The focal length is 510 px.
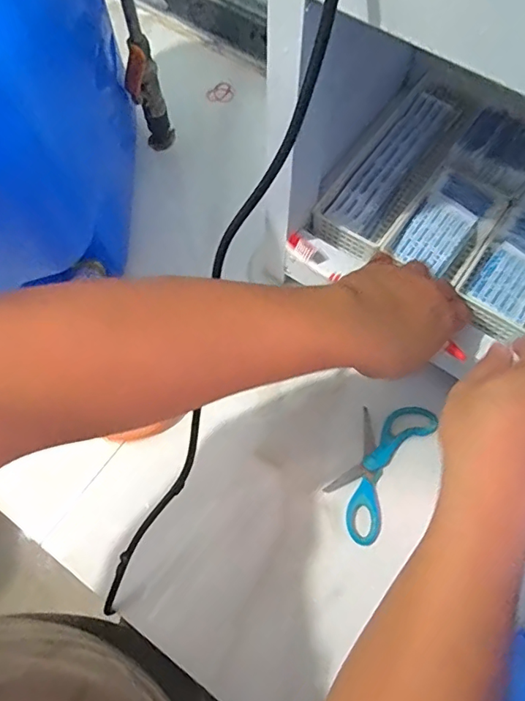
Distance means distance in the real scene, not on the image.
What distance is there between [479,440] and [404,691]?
0.15m

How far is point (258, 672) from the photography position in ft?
1.36

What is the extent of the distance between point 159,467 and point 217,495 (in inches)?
2.49

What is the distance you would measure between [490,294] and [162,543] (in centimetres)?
38.0

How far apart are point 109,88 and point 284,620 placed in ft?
1.64

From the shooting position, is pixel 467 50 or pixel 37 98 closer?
pixel 467 50

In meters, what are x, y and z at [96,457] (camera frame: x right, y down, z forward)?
(-0.157, 0.102, 0.483)

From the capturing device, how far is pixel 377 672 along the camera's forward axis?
0.932ft

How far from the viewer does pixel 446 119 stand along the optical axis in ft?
1.80

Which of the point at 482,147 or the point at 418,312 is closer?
the point at 418,312

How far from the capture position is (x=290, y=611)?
0.43 m

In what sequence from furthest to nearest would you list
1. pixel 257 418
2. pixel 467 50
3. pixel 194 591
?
pixel 257 418
pixel 194 591
pixel 467 50

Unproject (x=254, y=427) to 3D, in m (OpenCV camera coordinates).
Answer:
(-0.008, 0.077, 0.507)

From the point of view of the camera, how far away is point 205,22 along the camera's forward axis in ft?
2.25

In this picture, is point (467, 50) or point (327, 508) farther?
point (327, 508)

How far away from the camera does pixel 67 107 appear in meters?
0.39

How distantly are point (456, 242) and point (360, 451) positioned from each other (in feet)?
0.72

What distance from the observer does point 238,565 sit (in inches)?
18.19

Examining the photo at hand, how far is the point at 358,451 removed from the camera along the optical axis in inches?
19.19

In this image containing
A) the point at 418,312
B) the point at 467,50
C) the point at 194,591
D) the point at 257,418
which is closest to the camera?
the point at 467,50

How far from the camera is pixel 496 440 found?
31.7cm

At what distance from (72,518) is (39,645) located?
0.13 m

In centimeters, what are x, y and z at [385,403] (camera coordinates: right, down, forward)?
(12.4, 5.3, 51.0)
